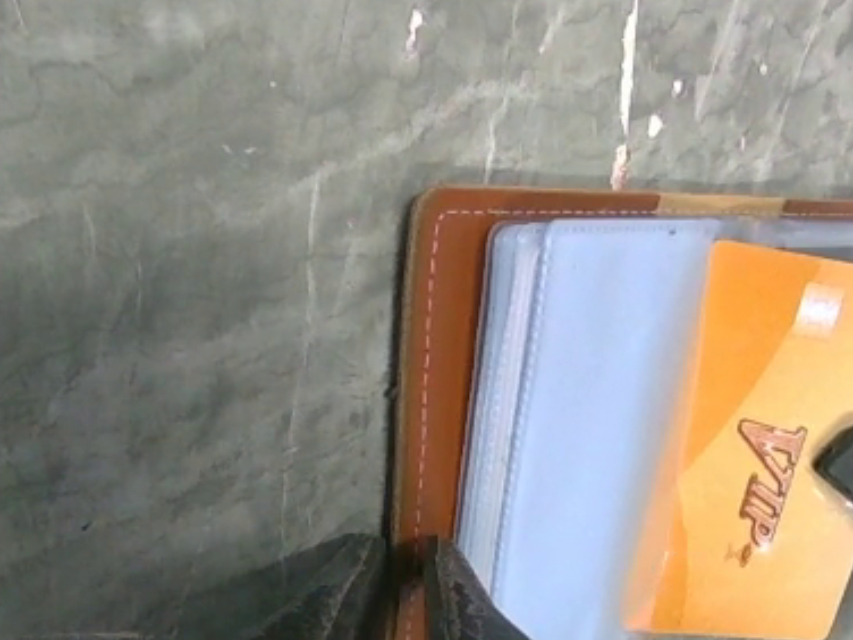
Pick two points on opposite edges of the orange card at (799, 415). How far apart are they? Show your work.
Physical size: about 8.6 cm
Opposite edges: (747, 637), (836, 262)
Size in the image = sqrt((836 - 747)^2 + (637 - 262)^2) = 385 px
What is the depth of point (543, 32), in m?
0.142
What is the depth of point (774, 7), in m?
0.178
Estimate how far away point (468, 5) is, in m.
0.131
